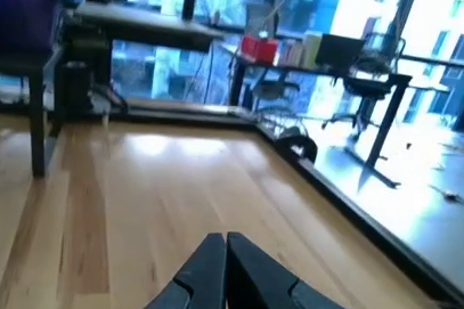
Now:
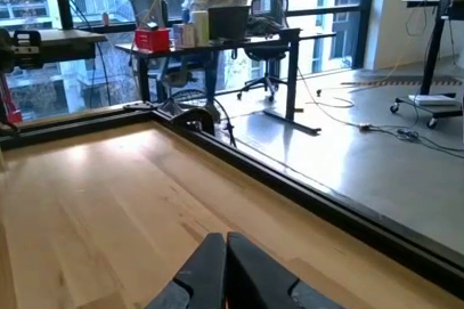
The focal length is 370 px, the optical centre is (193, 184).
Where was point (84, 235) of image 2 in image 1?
[178, 233]
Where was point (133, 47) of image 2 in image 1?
[238, 51]
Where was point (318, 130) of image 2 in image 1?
[398, 184]
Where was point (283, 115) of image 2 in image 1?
[364, 158]
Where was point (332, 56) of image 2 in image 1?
[430, 110]
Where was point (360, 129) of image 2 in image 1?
[445, 197]
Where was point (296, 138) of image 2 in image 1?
[372, 186]
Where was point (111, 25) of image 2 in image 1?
[218, 24]
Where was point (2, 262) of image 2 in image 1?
[99, 235]
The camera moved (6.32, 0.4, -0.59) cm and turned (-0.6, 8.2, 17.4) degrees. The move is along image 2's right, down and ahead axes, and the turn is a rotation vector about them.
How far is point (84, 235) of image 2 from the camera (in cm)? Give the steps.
Same point in image 1: (178, 233)
Lens distortion: small
Without the rotation = (178, 233) rotated by (0.6, -8.2, -17.4) degrees = (140, 240)
Shift in x = 140 − 84 = 56 px
Pixels from centre = 140 − 193 = -53 px
Depth = (focal length × move right − pixels from centre × move ahead) ÷ shift = (370 × 6.32 − (-53) × (-0.59)) ÷ 56 = (2338.4 − 31.27) ÷ 56 = 2307.13 ÷ 56 = 41.2 cm
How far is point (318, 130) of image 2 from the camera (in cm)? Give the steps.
Same point in image 1: (398, 184)
Lens distortion: small
Without the rotation = (398, 184) rotated by (0.6, -8.2, -17.4) degrees = (325, 130)
Shift in x = 325 − 318 = 7 px, too small to triangulate
Depth ≈ 323.7 cm
